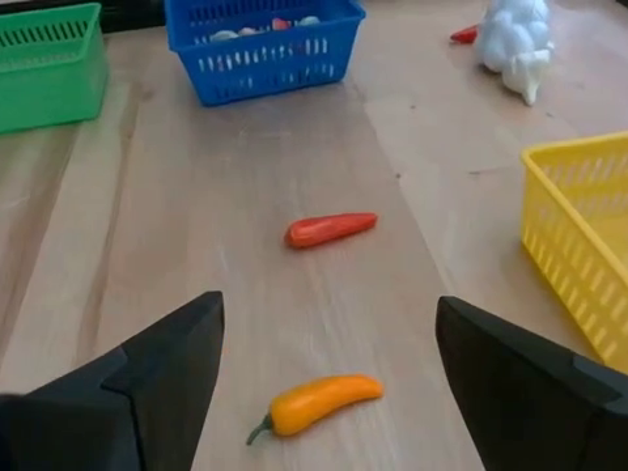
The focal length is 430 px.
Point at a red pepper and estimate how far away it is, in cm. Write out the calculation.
Position in the image: (312, 230)
Edge pixels: (286, 238), (376, 215)
Apparent size = √((376 − 286)² + (238 − 215)²) = 93 px
True size ≈ 5.6 cm
Depth = focal length × true size / apparent size = 430 × 5.6 / 93 = 25.9 cm
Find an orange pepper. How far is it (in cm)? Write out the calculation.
Position in the image: (309, 403)
Edge pixels: (255, 428), (369, 378)
Apparent size = √((369 − 255)² + (428 − 378)²) = 124 px
True size ≈ 5.4 cm
Depth = focal length × true size / apparent size = 430 × 5.4 / 124 = 18.7 cm
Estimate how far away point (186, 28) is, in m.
0.386
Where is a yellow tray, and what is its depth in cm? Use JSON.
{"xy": [616, 202], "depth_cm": 23.5}
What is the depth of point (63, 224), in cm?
27.8
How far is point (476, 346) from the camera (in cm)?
8.7
